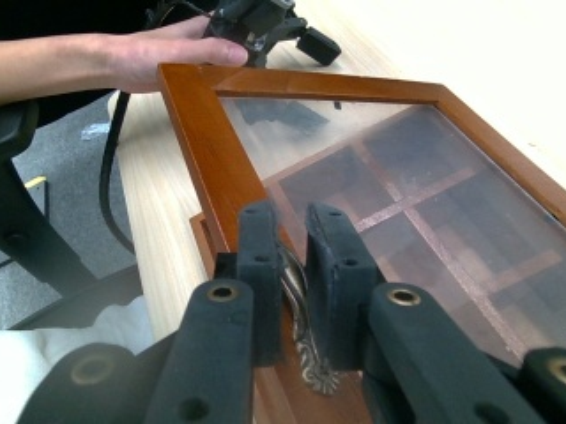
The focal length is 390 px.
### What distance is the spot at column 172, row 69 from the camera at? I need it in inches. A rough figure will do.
9

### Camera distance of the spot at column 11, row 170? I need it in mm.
374

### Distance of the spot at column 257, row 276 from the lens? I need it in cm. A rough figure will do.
8

